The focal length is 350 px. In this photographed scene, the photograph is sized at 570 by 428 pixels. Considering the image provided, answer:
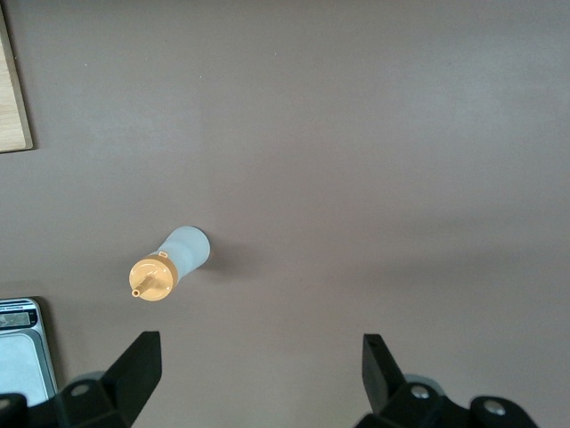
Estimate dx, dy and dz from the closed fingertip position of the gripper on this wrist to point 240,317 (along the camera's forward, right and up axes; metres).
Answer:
(0.418, -0.068, -0.113)

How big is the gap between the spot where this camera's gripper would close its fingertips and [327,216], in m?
0.398

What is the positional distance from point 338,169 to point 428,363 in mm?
368

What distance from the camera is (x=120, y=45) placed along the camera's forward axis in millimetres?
514

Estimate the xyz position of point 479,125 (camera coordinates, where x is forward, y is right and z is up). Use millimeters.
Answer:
(524, 295, 138)

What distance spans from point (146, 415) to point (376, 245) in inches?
20.03

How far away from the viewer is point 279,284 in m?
0.571

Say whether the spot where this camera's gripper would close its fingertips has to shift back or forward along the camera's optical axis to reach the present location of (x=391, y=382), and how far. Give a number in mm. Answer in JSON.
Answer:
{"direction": "back", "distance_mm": 51}

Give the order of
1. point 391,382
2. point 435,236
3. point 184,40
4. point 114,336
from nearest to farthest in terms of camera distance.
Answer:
1. point 391,382
2. point 184,40
3. point 435,236
4. point 114,336

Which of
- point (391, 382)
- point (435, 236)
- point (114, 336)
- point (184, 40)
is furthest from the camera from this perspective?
point (114, 336)

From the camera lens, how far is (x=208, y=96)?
524mm

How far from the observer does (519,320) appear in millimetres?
574

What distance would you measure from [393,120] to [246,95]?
0.227m

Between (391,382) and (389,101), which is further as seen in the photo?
(389,101)

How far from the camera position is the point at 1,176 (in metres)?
0.551

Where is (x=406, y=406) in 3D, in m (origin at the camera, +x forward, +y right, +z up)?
(0.098, 0.034, -0.055)

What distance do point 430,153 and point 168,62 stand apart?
423 mm

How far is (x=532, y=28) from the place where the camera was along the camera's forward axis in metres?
0.500

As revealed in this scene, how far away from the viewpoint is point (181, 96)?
52.4 centimetres

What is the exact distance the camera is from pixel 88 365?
60.2 cm

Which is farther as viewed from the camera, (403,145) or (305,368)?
(305,368)

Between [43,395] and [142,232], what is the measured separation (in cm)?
32.6

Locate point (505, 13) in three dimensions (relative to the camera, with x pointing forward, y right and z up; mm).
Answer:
(498, 318, 294)

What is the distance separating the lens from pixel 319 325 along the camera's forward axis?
582mm

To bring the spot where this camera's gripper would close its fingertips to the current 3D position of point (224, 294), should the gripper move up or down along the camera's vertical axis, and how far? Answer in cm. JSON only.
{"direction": "down", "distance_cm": 7.2}

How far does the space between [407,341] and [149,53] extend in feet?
2.035

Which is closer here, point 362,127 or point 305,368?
point 362,127
